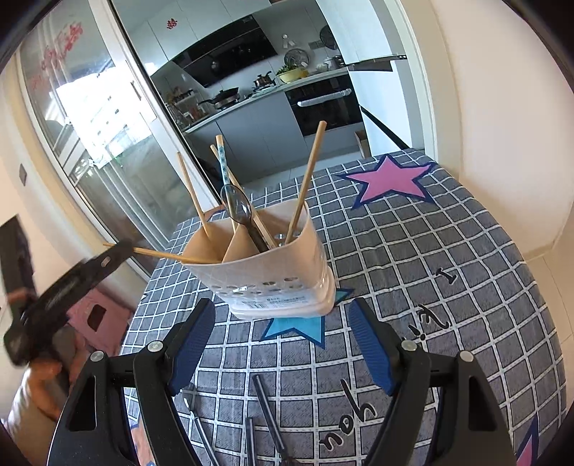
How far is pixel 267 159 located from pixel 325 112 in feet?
2.304

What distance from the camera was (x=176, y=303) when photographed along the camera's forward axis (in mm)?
401

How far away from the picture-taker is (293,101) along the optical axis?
1560 millimetres

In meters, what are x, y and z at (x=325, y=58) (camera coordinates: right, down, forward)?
(0.446, -1.847, 1.563)

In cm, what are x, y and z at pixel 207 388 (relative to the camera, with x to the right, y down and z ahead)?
(-10.0, 19.7, 24.5)

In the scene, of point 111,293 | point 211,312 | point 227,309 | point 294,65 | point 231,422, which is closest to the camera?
point 211,312

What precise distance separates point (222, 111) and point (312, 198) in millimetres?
1732

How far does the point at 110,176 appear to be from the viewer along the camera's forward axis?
59.9 cm

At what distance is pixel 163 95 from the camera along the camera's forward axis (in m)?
1.765

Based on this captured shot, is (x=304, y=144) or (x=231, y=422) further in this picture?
(x=304, y=144)

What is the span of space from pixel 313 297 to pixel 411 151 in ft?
1.565

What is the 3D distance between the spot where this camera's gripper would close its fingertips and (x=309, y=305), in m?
0.143

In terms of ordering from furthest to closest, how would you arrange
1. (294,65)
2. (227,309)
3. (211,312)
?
(294,65)
(227,309)
(211,312)

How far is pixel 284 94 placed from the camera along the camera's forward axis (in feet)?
5.013

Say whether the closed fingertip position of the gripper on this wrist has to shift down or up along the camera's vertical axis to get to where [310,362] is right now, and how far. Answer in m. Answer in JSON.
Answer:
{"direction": "down", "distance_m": 0.101}

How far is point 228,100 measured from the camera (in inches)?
69.45

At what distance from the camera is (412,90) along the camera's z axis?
0.388 meters

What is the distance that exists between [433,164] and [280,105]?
1608 mm

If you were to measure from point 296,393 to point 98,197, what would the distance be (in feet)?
3.583

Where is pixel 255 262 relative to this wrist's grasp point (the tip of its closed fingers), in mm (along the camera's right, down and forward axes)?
(-25, -20, 79)

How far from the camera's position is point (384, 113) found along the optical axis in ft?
2.174

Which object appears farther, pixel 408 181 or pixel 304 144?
pixel 304 144

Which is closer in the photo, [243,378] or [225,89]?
[243,378]

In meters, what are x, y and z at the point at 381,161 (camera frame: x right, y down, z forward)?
(0.249, -0.207, 0.478)

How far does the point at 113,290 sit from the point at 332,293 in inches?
55.37

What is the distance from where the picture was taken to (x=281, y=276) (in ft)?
0.737

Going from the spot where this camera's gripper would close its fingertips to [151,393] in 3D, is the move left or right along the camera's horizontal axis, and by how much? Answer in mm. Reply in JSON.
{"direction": "left", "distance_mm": 43}
